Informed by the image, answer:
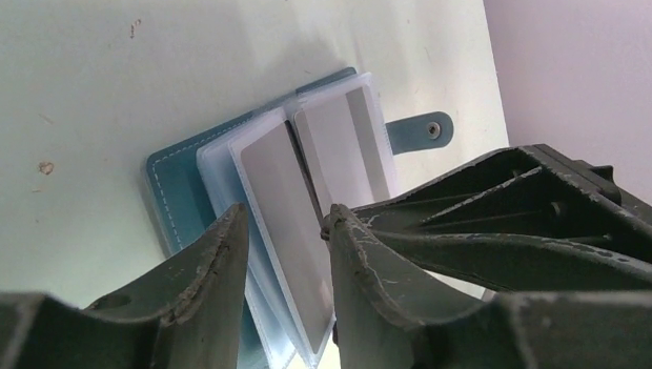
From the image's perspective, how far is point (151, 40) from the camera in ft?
0.51

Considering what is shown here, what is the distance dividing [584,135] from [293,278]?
0.54 meters

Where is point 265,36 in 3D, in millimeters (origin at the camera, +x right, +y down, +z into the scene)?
(-29, -70, 208)

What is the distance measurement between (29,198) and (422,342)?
0.394 feet

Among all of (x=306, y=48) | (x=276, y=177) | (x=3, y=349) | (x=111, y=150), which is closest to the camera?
(x=3, y=349)

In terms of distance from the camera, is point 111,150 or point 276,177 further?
point 276,177

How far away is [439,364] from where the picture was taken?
50 millimetres

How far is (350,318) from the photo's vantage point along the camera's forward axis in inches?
3.65

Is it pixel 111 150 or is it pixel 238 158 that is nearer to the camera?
pixel 111 150

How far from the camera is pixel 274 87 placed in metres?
0.21

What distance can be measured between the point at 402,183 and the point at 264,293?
0.16 m

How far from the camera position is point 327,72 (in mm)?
249

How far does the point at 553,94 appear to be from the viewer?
23.12 inches

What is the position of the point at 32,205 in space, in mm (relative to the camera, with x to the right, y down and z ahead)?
(-84, 6, 122)

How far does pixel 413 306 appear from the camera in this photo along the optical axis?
0.233ft

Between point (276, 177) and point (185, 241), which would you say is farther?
point (276, 177)

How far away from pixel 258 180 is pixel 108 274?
6.4cm

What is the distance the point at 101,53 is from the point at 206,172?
0.05 metres

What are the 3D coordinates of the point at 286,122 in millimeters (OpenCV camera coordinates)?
(-18, -28, 198)

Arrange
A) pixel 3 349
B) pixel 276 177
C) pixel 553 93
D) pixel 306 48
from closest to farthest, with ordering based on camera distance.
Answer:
pixel 3 349 < pixel 276 177 < pixel 306 48 < pixel 553 93

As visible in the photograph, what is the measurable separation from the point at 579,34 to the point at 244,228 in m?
0.56

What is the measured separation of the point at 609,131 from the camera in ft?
1.89

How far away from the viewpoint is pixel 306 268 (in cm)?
20.0
